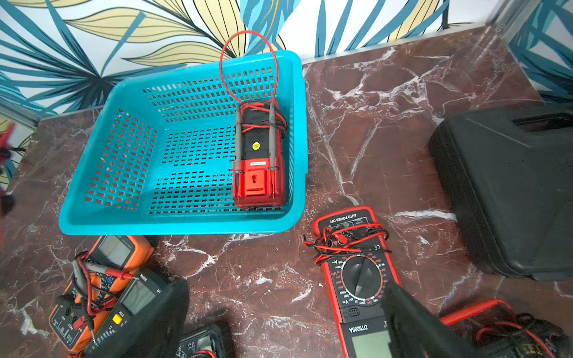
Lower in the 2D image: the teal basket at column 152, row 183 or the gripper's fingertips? the gripper's fingertips
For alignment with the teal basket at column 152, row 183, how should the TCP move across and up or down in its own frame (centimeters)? left 26.1 cm, down 10.3 cm
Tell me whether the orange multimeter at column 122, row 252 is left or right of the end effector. left
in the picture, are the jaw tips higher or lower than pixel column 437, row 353 higher
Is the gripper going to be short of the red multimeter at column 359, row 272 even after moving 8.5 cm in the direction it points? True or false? true
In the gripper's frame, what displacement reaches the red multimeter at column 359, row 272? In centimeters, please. right 9.6 cm, down 12.5 cm, forward 11.3 cm
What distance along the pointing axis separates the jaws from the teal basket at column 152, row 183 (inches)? 11.4 in
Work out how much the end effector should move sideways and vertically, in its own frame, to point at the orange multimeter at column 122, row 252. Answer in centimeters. left 25.4 cm, down 15.5 cm
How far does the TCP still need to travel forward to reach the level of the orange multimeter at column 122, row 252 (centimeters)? 16.9 cm
